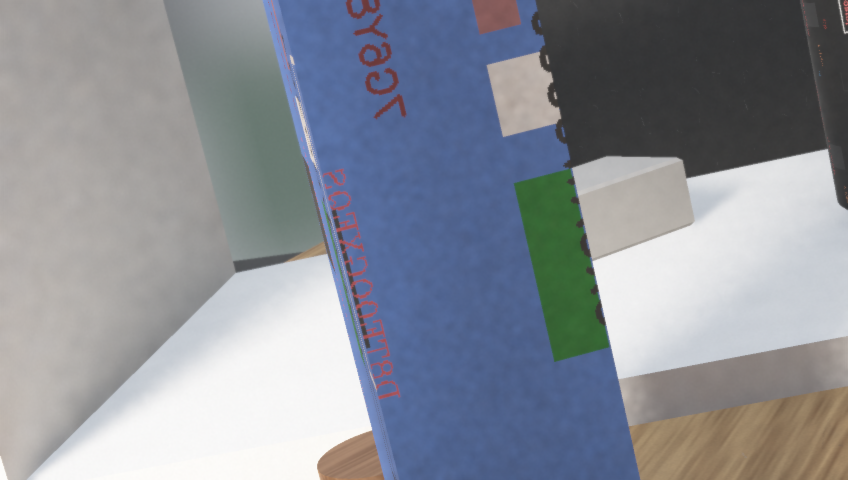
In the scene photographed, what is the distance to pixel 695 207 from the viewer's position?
628mm

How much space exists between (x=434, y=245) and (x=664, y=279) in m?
0.301

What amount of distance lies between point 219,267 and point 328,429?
279mm

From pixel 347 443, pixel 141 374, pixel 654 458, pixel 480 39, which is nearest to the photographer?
pixel 480 39

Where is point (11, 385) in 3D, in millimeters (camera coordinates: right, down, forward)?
(-132, 47, 469)

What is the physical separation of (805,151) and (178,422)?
0.529m

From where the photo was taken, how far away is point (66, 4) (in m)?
0.583

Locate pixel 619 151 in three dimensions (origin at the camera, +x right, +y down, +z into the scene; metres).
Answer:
(0.127, -0.058, 0.952)

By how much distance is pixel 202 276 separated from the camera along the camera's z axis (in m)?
0.680

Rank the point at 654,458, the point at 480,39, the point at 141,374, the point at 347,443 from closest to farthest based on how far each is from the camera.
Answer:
1. the point at 480,39
2. the point at 347,443
3. the point at 654,458
4. the point at 141,374

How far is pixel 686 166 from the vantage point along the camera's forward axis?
3.065 feet

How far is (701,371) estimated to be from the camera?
420mm

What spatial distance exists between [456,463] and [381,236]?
0.130ft

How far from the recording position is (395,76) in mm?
228

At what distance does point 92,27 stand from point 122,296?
11.5 cm

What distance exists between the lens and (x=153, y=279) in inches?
24.23

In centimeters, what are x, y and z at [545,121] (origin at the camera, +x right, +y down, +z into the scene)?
(1.9, -1.9, 23.2)

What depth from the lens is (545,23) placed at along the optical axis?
95.1cm

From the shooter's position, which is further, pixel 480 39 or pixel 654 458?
pixel 654 458

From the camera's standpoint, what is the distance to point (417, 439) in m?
0.238

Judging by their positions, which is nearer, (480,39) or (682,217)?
(480,39)

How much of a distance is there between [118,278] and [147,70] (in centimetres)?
12.6

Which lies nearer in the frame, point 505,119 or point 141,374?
point 505,119
